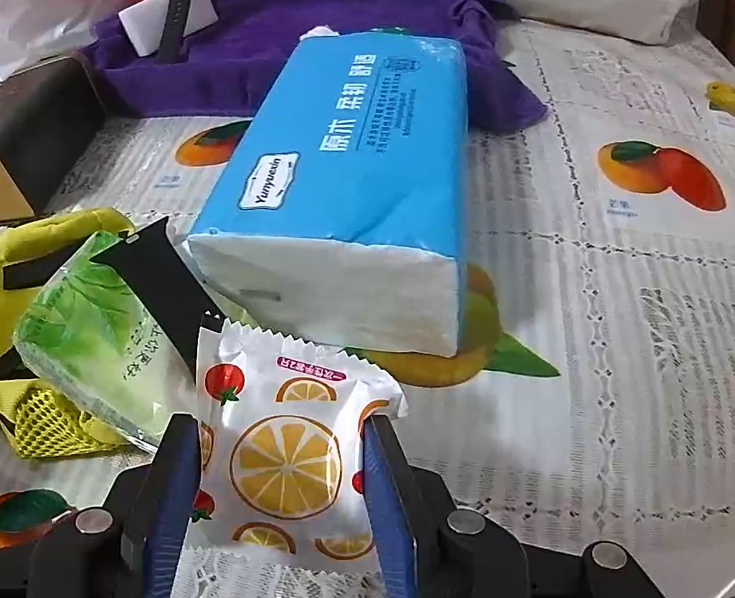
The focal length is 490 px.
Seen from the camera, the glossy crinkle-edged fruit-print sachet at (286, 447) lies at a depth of 115 mm.
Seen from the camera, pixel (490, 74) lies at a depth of 255 mm.
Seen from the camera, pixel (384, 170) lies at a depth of 156 mm.
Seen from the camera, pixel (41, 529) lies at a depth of 138 mm.
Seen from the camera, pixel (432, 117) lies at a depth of 176 mm.
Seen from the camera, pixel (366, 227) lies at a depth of 145 mm.
